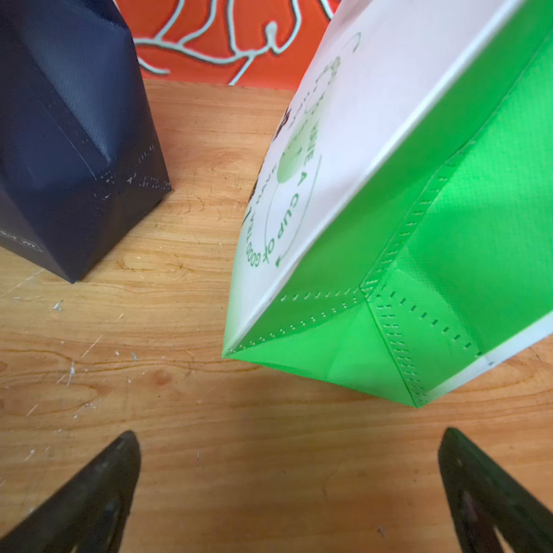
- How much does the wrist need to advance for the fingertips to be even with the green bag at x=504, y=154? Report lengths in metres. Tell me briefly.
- 0.032 metres forward.
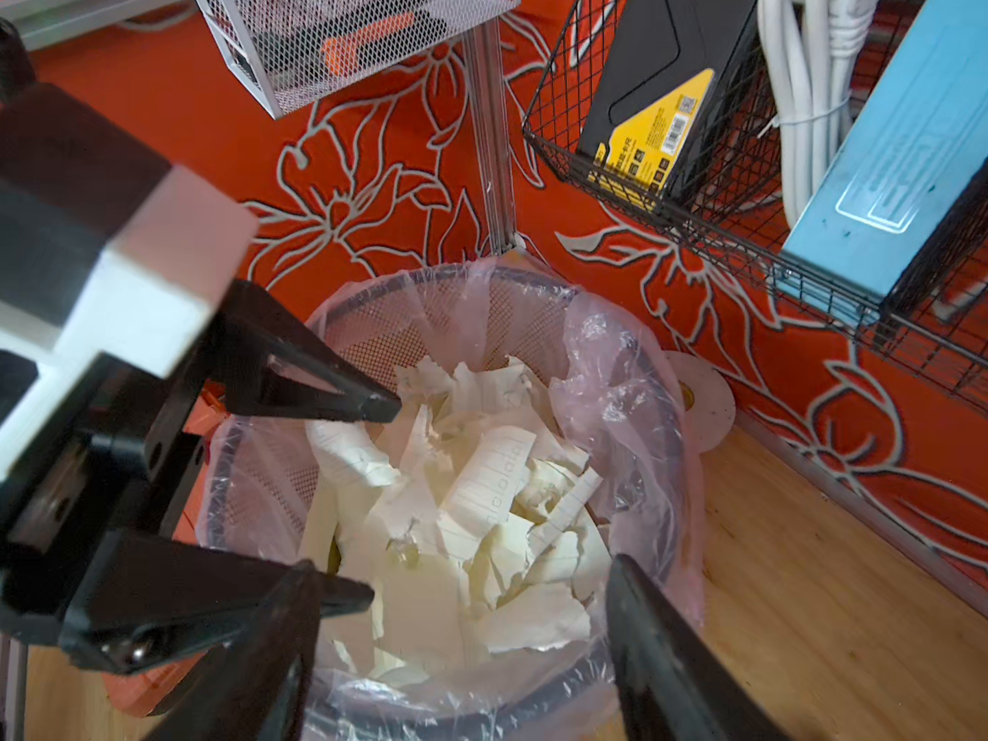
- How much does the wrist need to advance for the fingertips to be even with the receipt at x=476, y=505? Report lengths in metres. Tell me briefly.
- 0.128 metres forward.
